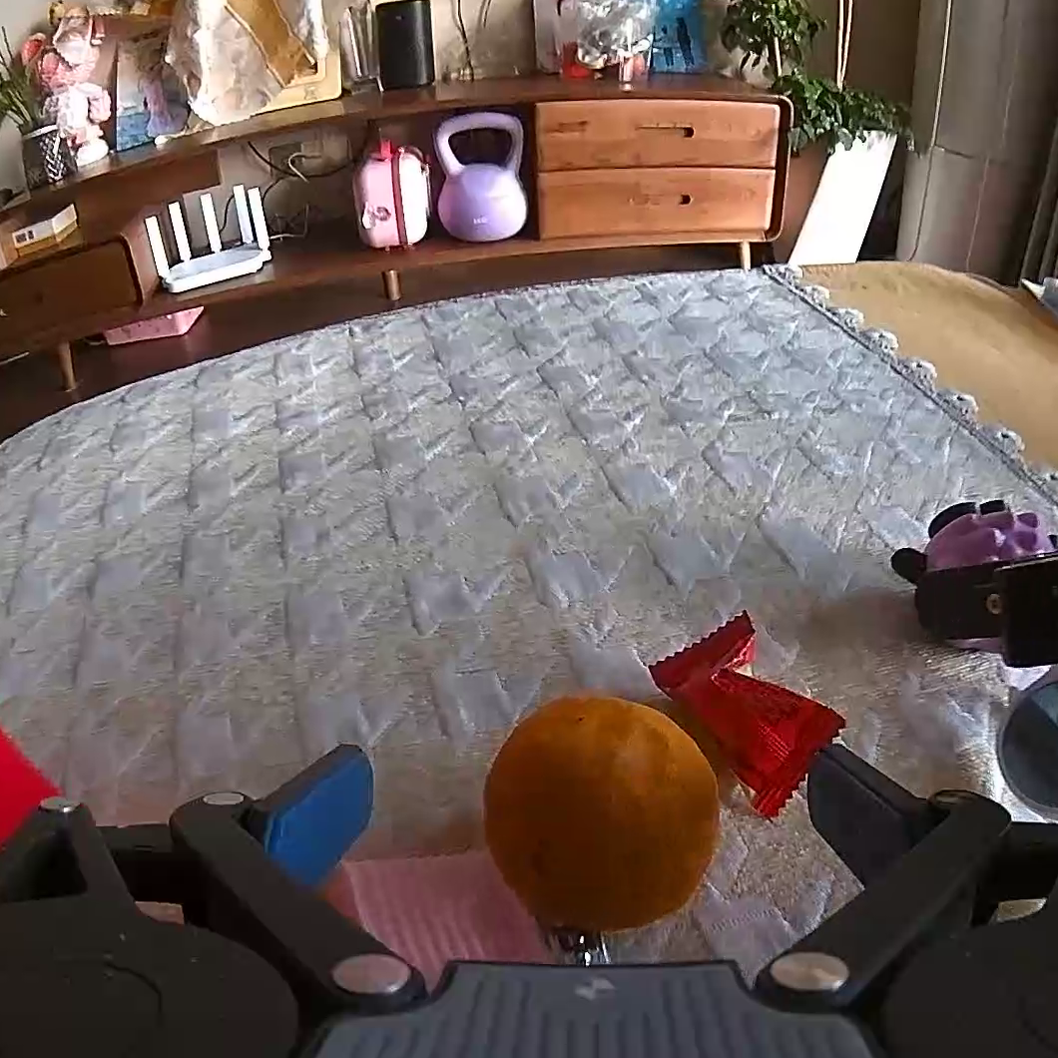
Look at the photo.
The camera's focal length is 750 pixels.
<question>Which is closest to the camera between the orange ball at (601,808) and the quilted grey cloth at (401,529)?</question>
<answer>the orange ball</answer>
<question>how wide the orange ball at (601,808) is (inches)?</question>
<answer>around 2.0 inches</answer>
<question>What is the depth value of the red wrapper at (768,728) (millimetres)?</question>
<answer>around 194 millimetres</answer>
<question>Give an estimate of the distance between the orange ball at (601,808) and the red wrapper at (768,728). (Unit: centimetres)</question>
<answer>around 6.8 centimetres</answer>
